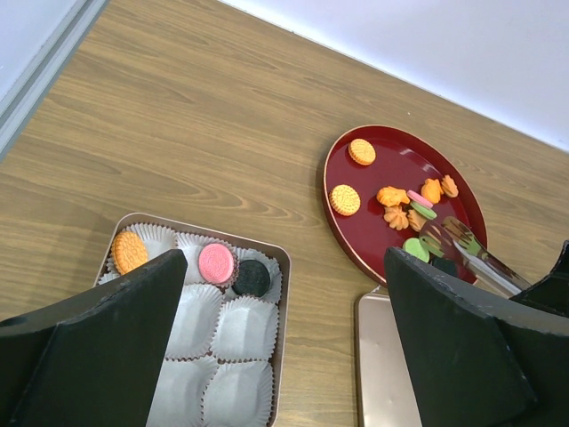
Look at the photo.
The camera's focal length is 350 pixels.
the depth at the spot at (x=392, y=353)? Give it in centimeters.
42.4 centimeters

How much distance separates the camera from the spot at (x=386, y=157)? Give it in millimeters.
592 millimeters

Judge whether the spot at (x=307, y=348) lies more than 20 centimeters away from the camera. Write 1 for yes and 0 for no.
1

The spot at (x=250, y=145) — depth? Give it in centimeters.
49.3 centimeters

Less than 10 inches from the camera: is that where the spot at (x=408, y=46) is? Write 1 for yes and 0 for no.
0

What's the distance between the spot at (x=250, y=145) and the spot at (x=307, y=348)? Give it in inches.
11.0 inches

